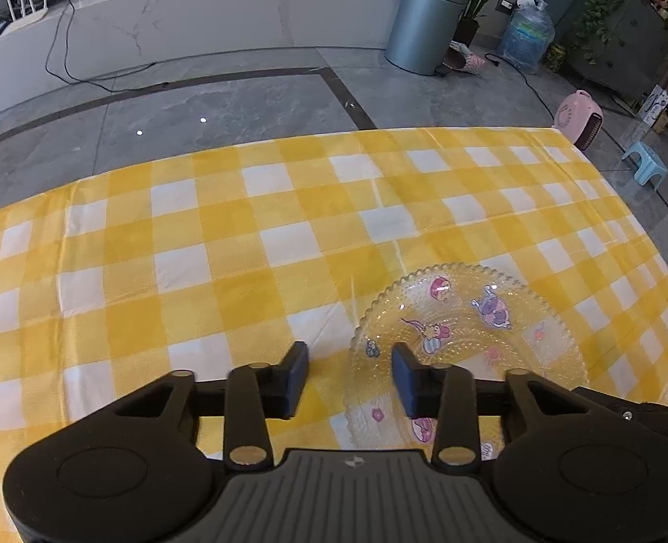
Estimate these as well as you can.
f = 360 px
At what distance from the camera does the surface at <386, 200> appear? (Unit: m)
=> Around 0.237 m.
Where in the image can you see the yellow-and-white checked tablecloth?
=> <209, 259>
